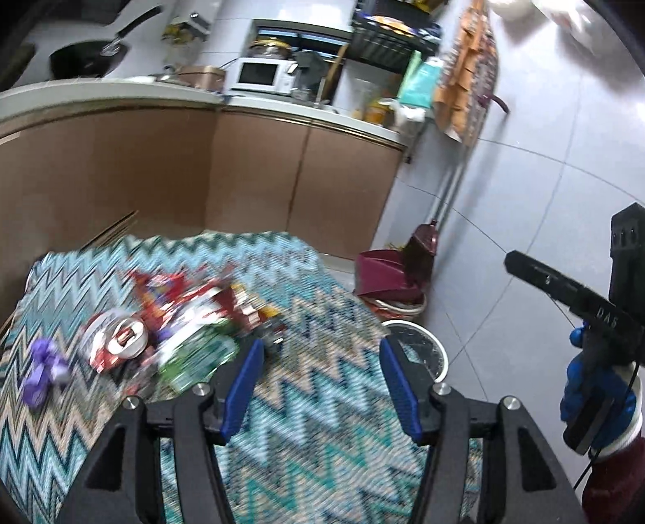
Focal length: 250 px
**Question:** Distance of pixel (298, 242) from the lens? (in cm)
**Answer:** 57 centimeters

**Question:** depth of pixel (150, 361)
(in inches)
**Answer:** 8 inches

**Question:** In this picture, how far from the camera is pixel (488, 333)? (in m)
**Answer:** 0.57 meters

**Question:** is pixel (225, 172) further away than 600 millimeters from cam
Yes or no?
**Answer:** yes

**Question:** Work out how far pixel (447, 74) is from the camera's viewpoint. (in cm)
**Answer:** 67 centimeters

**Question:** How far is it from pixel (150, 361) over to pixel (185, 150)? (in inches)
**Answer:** 35 inches

